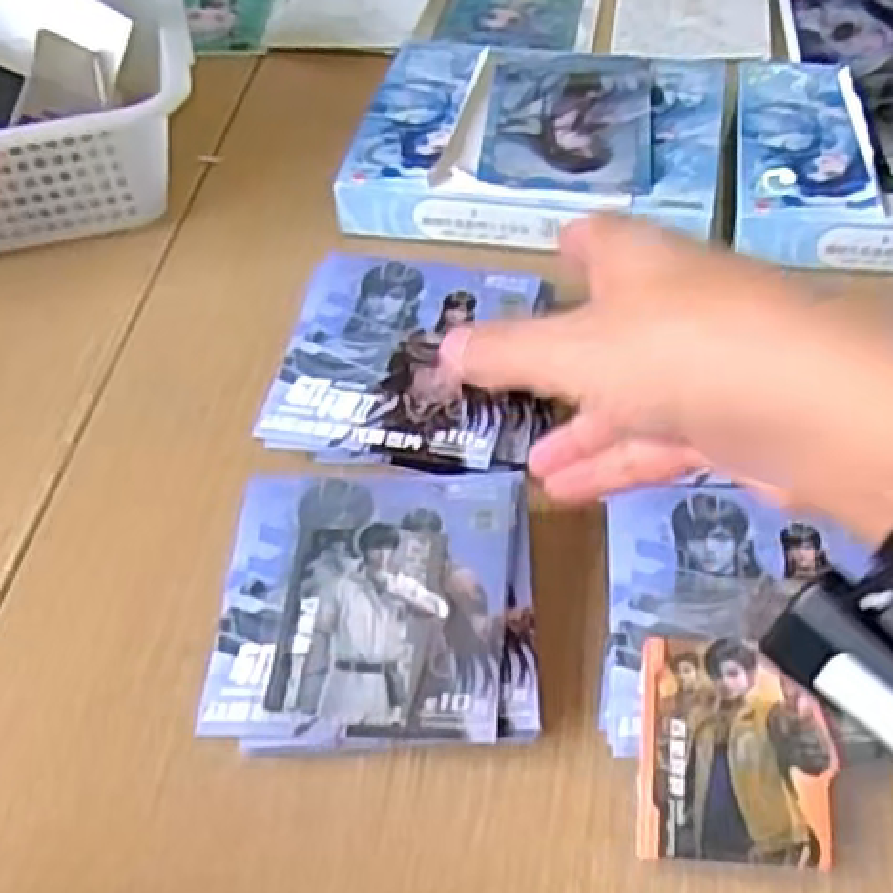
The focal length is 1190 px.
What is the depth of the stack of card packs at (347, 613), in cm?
55.3
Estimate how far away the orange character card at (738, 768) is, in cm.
50.1
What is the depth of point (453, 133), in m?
0.787
